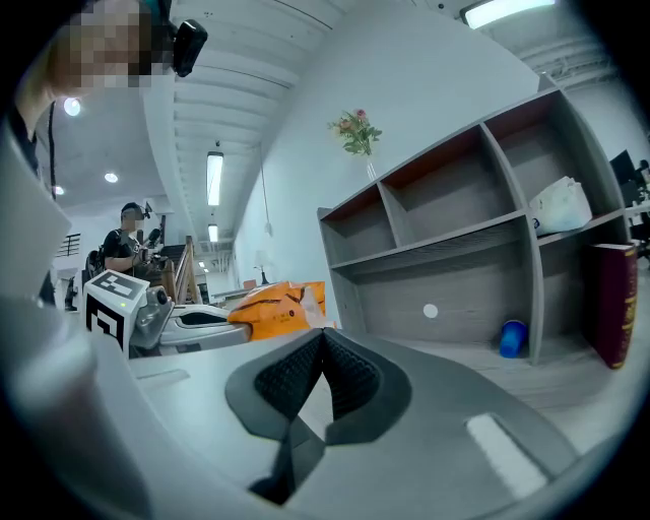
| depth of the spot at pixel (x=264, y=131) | 1.468 m |
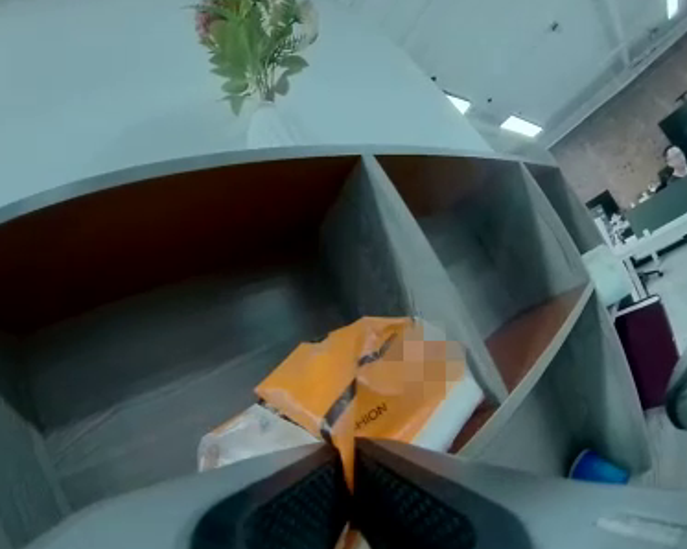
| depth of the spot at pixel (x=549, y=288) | 0.376 m |
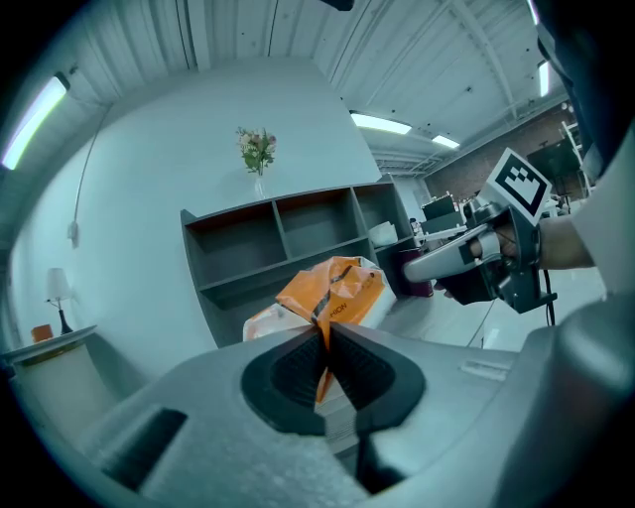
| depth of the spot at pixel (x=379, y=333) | 0.089 m |
